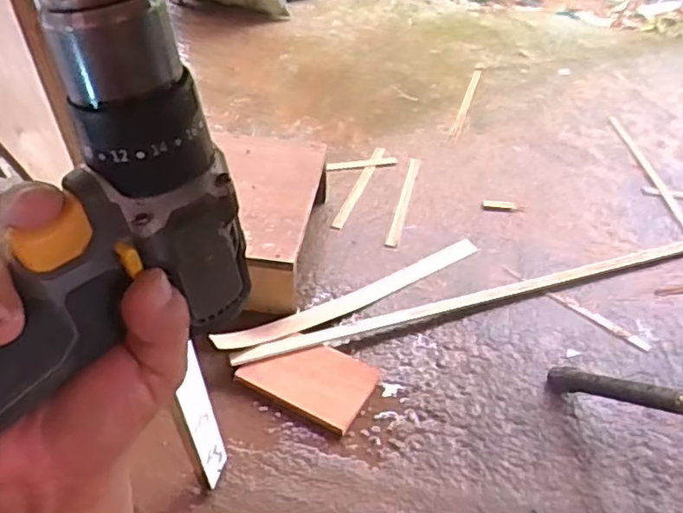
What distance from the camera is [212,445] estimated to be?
82.9 centimetres

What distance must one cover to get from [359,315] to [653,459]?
50.0 centimetres

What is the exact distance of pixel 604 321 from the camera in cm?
108.5

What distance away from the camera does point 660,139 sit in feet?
4.993

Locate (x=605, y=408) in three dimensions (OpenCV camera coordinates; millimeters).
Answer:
(410, 236, 973)

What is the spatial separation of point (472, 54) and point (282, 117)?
670 millimetres

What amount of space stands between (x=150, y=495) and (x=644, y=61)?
1.828 metres

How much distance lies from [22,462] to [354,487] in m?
0.689

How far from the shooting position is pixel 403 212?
1.322 metres

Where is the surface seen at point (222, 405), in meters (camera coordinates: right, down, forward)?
(-0.184, 0.229, 0.965)

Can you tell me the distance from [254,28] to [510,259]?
1.231 metres

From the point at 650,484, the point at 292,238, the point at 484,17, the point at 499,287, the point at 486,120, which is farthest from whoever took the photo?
the point at 484,17

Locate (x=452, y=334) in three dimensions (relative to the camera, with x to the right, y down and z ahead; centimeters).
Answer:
(19.1, 13.4, 108.2)

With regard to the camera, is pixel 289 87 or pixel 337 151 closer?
pixel 337 151

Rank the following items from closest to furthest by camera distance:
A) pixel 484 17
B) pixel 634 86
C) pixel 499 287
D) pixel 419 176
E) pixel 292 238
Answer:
pixel 292 238
pixel 499 287
pixel 419 176
pixel 634 86
pixel 484 17

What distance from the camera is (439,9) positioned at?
2.122 meters

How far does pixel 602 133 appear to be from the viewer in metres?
1.526

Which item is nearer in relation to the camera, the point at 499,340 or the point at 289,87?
the point at 499,340

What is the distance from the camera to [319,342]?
3.451ft

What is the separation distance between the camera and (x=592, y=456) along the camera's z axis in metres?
0.913

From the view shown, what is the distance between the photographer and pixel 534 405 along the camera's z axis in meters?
0.971

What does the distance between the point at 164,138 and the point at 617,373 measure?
0.979 meters

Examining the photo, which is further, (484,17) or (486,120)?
(484,17)
